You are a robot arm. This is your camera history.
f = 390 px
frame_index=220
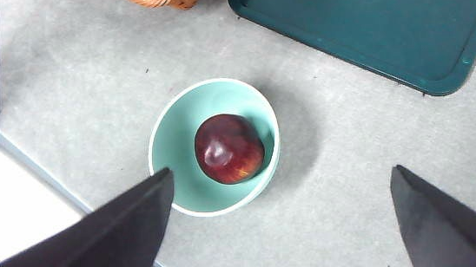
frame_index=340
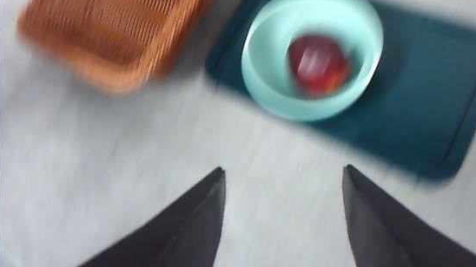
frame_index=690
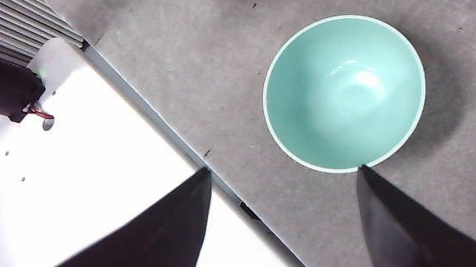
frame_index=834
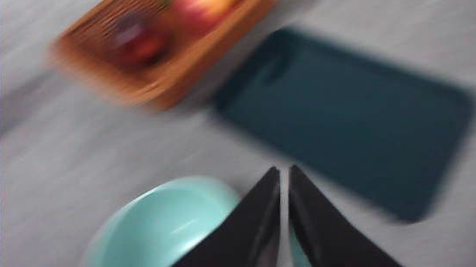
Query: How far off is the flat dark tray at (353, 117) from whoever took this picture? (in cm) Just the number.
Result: 41.7
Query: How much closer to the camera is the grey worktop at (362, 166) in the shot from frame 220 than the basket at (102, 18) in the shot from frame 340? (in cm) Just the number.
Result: 12.1
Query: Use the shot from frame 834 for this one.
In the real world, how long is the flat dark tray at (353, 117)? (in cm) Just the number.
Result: 26.3
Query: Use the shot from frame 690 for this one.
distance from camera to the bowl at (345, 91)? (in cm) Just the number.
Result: 33.6
